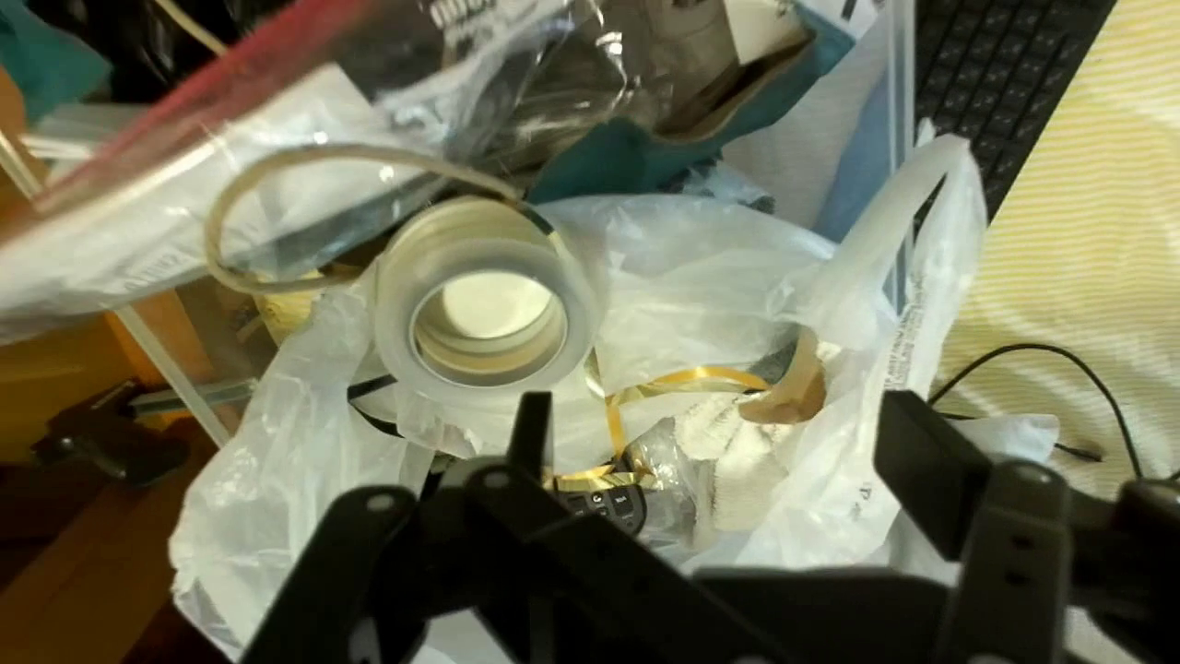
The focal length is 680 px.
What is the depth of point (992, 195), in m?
0.55
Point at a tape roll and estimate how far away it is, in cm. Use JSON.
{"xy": [485, 298], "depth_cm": 25.9}
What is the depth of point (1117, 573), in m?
0.11
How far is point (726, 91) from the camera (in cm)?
29.8
